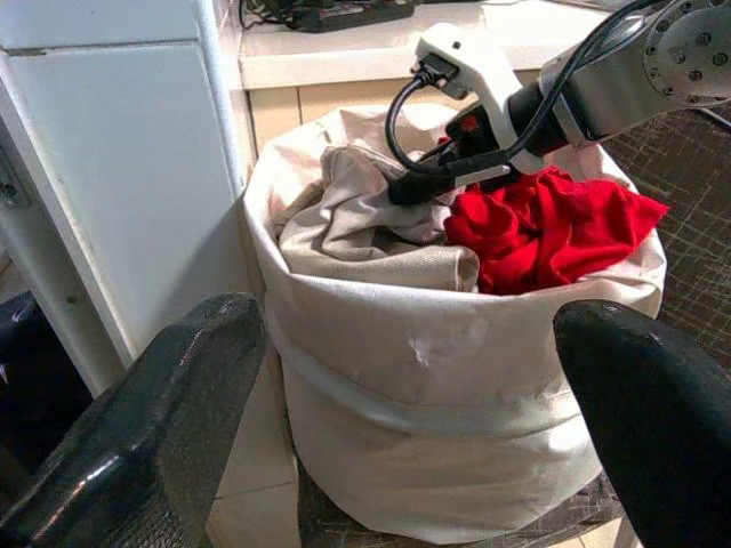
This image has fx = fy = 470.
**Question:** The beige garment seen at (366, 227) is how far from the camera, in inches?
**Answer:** ~13.7 in

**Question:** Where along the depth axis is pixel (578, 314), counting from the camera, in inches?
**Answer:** ~3.7 in

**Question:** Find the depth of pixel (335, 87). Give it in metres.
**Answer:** ~0.556 m

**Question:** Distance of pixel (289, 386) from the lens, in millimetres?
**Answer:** ~404 mm

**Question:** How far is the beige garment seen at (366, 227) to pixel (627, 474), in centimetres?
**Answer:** ~28.4 cm

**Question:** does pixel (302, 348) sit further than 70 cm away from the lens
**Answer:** no

